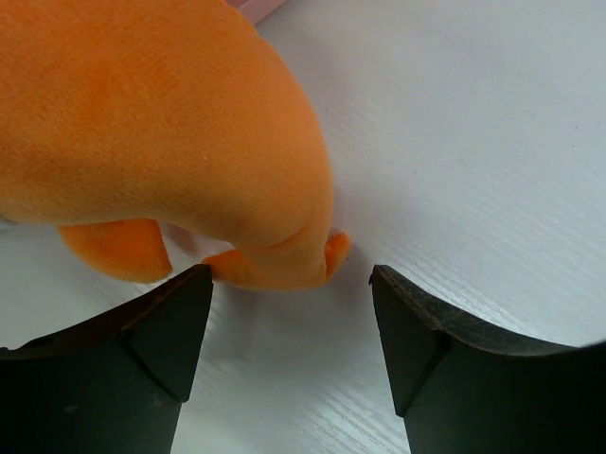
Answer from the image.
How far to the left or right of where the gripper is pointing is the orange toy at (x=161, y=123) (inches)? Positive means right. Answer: -1
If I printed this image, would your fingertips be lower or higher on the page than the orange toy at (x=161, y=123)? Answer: lower
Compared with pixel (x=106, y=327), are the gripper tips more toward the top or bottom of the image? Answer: top
